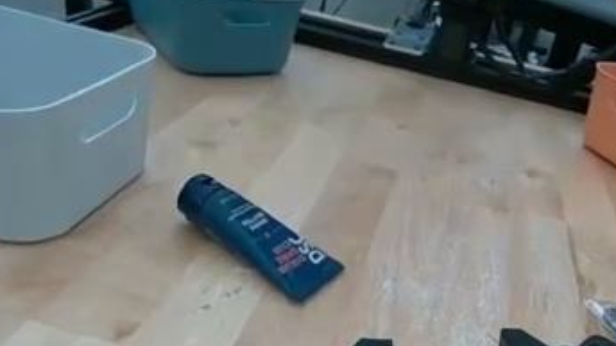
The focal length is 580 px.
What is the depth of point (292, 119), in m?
0.522
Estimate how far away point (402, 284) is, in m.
0.352
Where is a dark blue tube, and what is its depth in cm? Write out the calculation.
Position in the image: (290, 262)
Endpoints: (183, 189), (323, 286)
Size in the image = √((323 − 183)² + (286 − 189)²) = 170 px
Physical size ≈ 10.2 cm
Depth = focal length × physical size ÷ size in the image = 580 × 10.2 ÷ 170 = 34.8 cm
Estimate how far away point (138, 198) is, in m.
0.372
